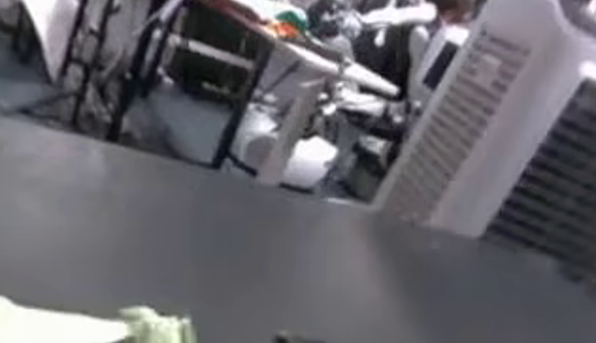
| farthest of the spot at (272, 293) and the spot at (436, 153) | the spot at (436, 153) |
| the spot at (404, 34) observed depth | 2.91 m |
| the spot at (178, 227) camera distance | 0.51 m |
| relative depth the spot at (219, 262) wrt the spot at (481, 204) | -0.93 m |
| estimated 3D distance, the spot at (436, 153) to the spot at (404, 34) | 1.44 m |
